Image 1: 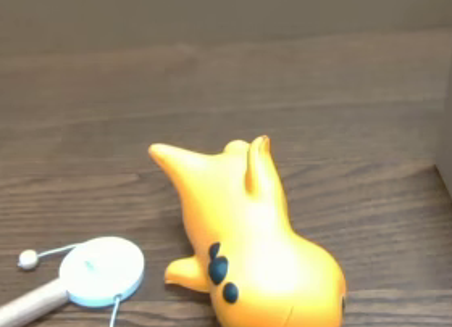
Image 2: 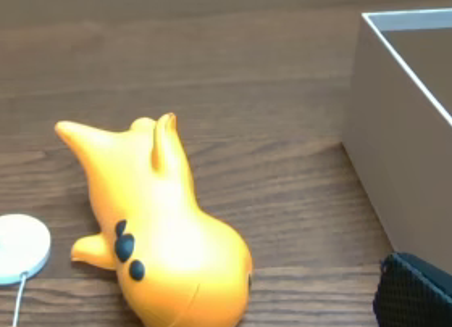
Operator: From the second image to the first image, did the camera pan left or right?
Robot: left
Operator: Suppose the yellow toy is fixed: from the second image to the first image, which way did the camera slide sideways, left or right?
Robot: left
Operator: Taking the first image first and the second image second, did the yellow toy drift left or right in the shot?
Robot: left
